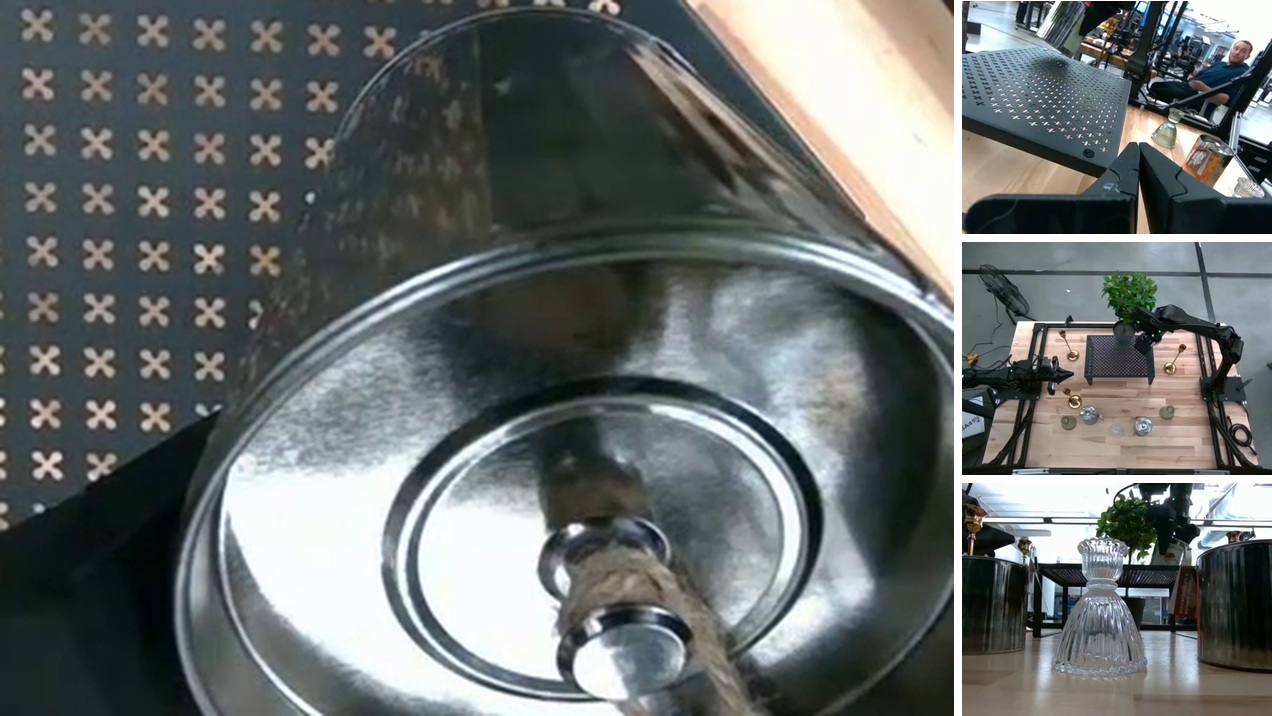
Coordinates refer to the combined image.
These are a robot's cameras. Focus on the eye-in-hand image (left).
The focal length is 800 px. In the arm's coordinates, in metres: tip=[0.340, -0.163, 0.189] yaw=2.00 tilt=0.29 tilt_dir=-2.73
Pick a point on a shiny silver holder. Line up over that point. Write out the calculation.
Shiny silver holder: pixel (593, 453)
Going straight down, the gripper lands at: (583, 422)
Offset right in the image ≈ -0.002 m
Offset up in the image ≈ 0.004 m
Image right, in the arm's axes = (cos(yaw), sin(yaw)) = (cos(2.00), sin(2.00)) = (-0.416, 0.909)
Image up, in the arm's axes = (-sin(yaw), cos(yaw)) = (-0.909, -0.416)
Move = offset right × image right + offset up × image up = -0.002 × (-0.416, 0.909) + 0.004 × (-0.909, -0.416) = (-0.003, -0.003) m
Target = tip + move = (0.340, -0.163) + (-0.003, -0.003) = (0.337, -0.166) m
Length of the move = √((-0.003)² + (-0.003)²) = 0.004 m
Lined up before moving (within 0.02 m)? 0.004 < 0.02, so yes
